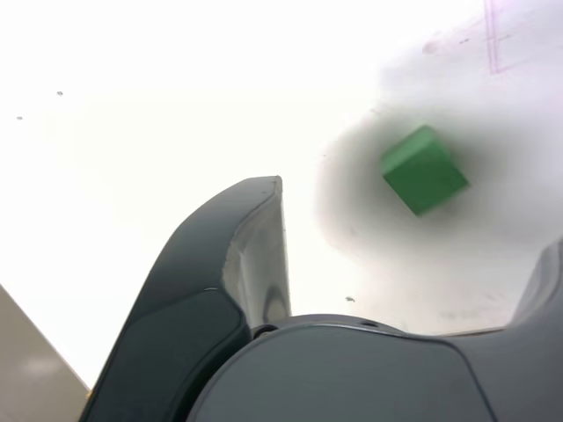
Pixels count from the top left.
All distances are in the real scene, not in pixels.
Let me check the distance from the point at [48, 26] to the point at [187, 151].

14.7 centimetres

Check which of the point at [24, 228] and the point at [108, 135] is farther from the camera.

The point at [24, 228]

Need depth of the point at [48, 26] from the camera.

27.6 centimetres

depth of the point at [546, 76]

21.8 centimetres

what is distance between the point at [108, 135] and the point at [546, 76]

33.9 centimetres

please estimate depth for the point at [187, 151]

29.8 centimetres

What's the depth of the point at [310, 159] in this frame?

27.7 centimetres

